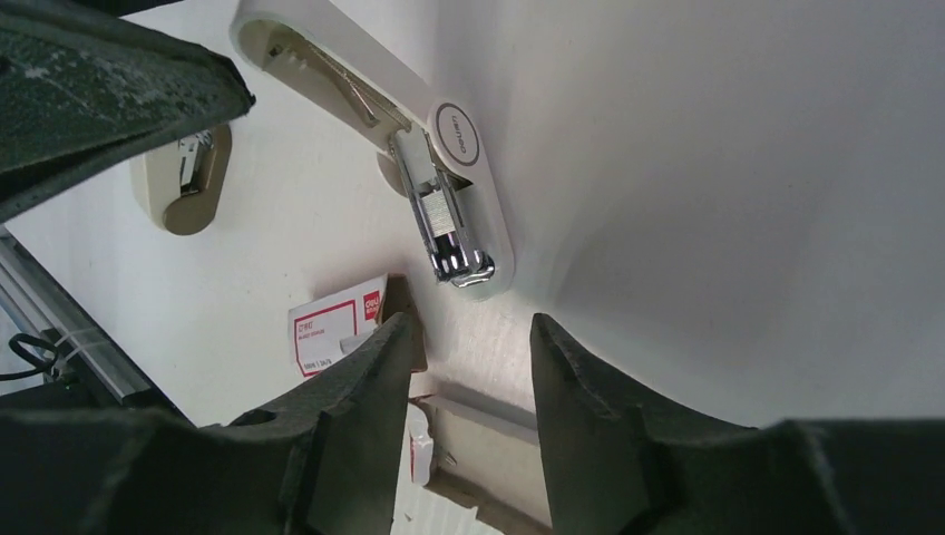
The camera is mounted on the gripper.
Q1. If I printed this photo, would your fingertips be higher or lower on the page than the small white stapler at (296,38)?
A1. lower

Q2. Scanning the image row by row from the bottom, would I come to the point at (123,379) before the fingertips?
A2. yes

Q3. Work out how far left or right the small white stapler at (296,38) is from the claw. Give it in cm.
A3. left by 4.3

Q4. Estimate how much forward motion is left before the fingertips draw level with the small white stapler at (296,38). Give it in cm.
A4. 3.9

